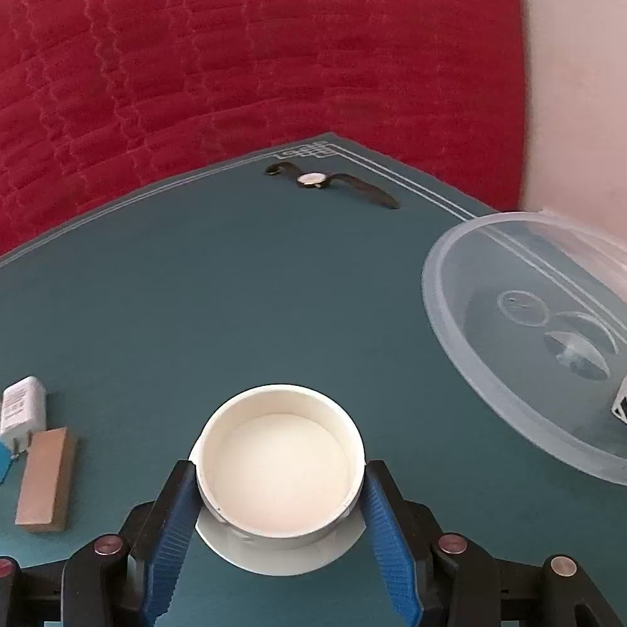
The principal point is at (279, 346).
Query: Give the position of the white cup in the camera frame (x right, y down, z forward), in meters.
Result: [-0.001, 0.029, 0.121]
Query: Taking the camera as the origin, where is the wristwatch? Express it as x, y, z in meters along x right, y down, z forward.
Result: [0.022, -0.207, 0.392]
